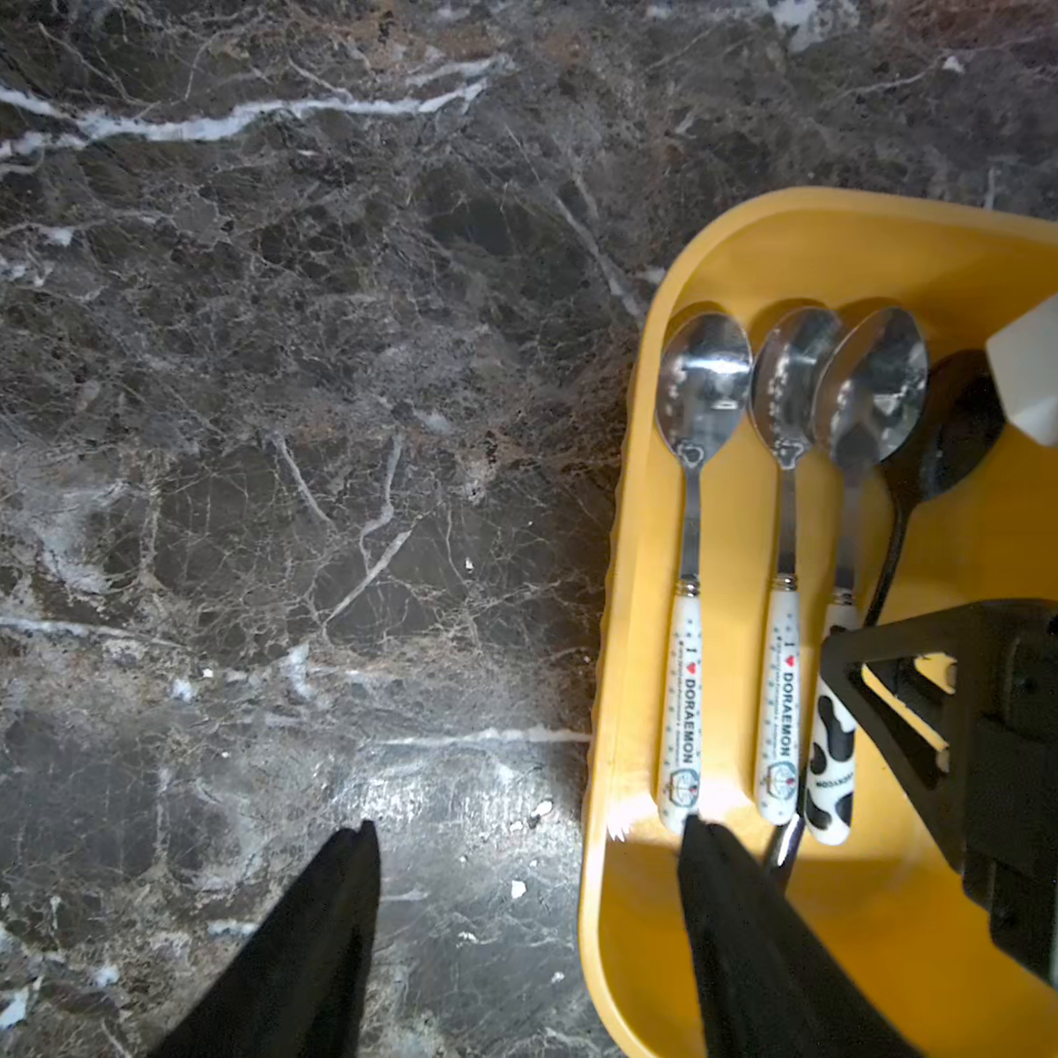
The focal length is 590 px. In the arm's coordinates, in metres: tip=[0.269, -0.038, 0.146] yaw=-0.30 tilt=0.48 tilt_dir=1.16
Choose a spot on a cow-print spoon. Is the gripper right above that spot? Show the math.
Cow-print spoon: at (868, 393)
Spot straight below the gripper: (500, 659)
Gap right in the image ≈ 0.123 m
Gap up in the image ≈ 0.089 m
Image right, in the arm's axes = (cos(yaw), sin(yaw)) = (cos(-0.30), sin(-0.30)) = (0.955, -0.296)
Image up, in the arm's axes = (-sin(yaw), cos(yaw)) = (0.296, 0.955)
Move = gap right * image right + gap up * image up = 0.123 * (0.955, -0.296) + 0.089 * (0.296, 0.955) = (0.144, 0.049) m
Target = tip + move = (0.269, -0.038) + (0.144, 0.049) = (0.413, 0.011) m
Length of the move = sqrt(0.144^2 + 0.049^2) = 0.152 m
Lined up (within 0.02 m)? 0.152 >= 0.02, so no
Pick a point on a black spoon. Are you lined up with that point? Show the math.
Black spoon: at (946, 438)
Spot straight below the gripper: (500, 659)
Gap right in the image ≈ 0.160 m
Gap up in the image ≈ 0.077 m
Image right, in the arm's axes = (cos(yaw), sin(yaw)) = (cos(-0.30), sin(-0.30)) = (0.955, -0.296)
Image up, in the arm's axes = (-sin(yaw), cos(yaw)) = (0.296, 0.955)
Move = gap right * image right + gap up * image up = 0.160 * (0.955, -0.296) + 0.077 * (0.296, 0.955) = (0.176, 0.026) m
Target = tip + move = (0.269, -0.038) + (0.176, 0.026) = (0.445, -0.012) m
Length of the move = sqrt(0.176^2 + 0.026^2) = 0.178 m
Lined up (within 0.02 m)? 0.178 >= 0.02, so no
